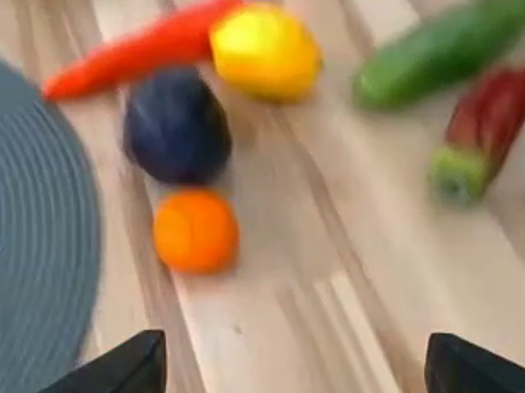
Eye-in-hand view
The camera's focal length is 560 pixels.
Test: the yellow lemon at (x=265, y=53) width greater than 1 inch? yes
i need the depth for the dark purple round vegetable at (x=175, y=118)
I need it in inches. 10.7 inches
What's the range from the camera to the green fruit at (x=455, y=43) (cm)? 33.5 centimeters
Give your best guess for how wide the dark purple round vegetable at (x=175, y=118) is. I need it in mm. 52 millimeters
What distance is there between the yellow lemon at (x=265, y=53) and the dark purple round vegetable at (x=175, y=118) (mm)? 79 millimeters
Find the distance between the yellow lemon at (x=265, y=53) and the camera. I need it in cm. 31.6 centimeters
